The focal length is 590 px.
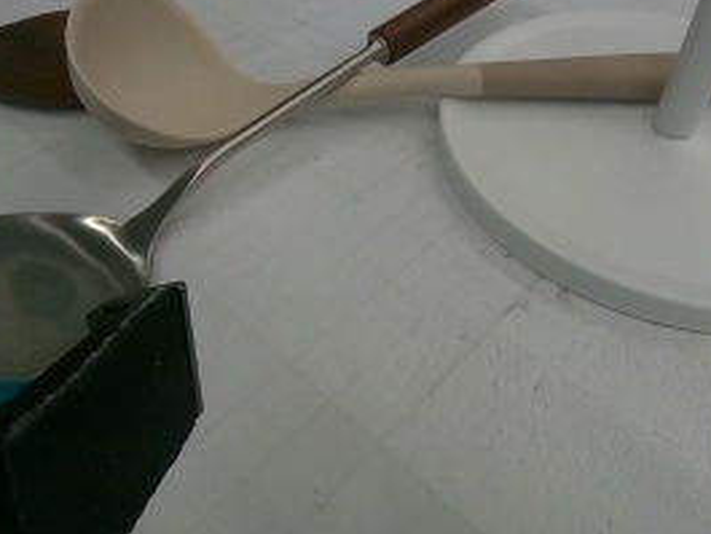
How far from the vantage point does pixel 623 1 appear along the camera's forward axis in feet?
1.137

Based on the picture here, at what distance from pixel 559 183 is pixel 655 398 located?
91 millimetres

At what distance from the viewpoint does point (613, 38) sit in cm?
29.6

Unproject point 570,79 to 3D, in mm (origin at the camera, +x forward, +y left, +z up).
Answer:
(253, -96, 84)

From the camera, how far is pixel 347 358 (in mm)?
191

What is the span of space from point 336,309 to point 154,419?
123 mm

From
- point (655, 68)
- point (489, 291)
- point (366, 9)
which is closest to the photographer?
point (489, 291)

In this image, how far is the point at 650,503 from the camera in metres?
0.156

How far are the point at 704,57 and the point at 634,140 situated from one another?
0.133 ft

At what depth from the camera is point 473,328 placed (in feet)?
0.646

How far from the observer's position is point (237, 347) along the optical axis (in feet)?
0.643

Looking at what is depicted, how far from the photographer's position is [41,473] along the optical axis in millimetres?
63

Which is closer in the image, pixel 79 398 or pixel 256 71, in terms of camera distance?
pixel 79 398

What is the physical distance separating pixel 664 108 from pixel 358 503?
0.204m

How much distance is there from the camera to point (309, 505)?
0.161 meters

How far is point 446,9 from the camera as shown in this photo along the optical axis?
10.91 inches

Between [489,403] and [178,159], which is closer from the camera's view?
[489,403]

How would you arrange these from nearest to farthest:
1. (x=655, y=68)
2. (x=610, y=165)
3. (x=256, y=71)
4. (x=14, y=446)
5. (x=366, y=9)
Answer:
(x=14, y=446), (x=610, y=165), (x=655, y=68), (x=256, y=71), (x=366, y=9)

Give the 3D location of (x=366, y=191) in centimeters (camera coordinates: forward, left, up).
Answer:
(24.3, -0.5, 3.1)

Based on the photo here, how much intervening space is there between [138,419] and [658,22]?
33.5 cm

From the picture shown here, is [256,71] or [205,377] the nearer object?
[205,377]

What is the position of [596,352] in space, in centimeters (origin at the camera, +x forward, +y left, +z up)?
(18.8, -8.1, -2.9)
